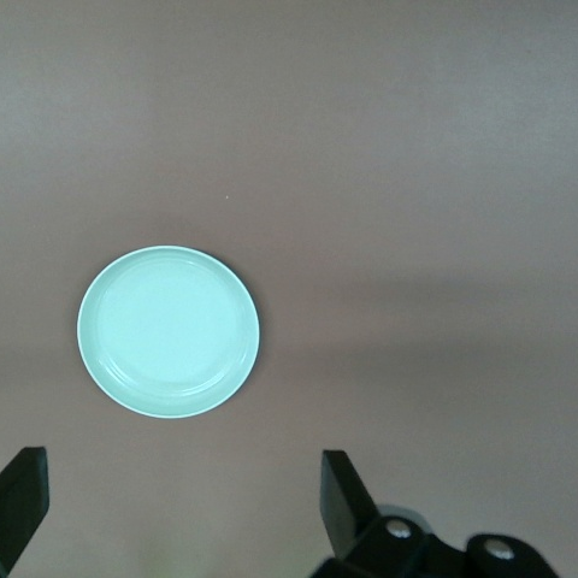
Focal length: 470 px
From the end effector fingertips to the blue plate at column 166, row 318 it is 36.7 centimeters.
